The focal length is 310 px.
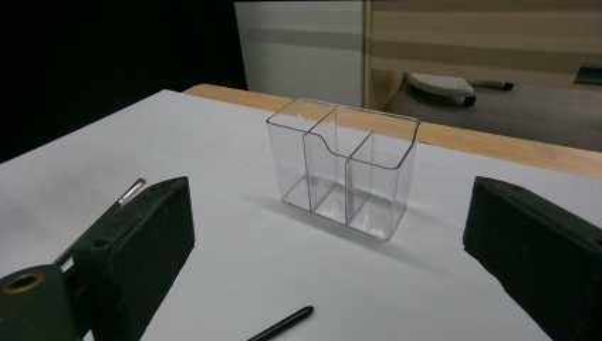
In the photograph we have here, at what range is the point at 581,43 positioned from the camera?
1.05 meters

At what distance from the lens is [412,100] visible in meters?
1.83

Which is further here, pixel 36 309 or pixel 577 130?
pixel 577 130

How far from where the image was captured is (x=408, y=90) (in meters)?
1.96

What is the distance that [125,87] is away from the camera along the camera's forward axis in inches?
53.61

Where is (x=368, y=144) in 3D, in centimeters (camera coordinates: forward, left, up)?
(29.8, -6.6, 2.5)

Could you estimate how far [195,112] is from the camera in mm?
566

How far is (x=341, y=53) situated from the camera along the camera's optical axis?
149.5cm

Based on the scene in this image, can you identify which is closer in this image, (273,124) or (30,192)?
(273,124)

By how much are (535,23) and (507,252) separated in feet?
4.53

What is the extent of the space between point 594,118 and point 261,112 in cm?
176.3

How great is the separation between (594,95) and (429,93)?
83.2cm

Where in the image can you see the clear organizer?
(342, 168)

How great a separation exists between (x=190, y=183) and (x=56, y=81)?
112.3 centimetres

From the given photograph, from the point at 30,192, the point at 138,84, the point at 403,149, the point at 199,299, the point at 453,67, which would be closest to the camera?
the point at 199,299

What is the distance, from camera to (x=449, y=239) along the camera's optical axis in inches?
11.08

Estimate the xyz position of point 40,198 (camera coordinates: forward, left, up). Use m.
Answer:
(0.397, 0.337, -0.036)

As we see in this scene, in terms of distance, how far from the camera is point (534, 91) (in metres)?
1.77
